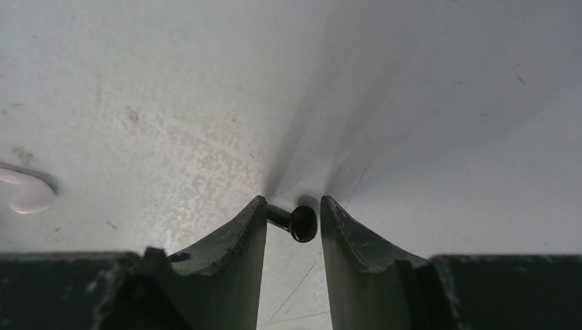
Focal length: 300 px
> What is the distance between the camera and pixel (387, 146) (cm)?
about 13.3 centimeters
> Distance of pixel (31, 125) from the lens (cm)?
about 14.2 centimeters
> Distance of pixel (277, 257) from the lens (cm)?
about 17.7 centimeters
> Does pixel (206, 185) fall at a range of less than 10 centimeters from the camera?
no
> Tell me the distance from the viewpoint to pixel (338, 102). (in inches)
about 4.9 inches
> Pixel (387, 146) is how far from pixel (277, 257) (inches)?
about 3.7 inches
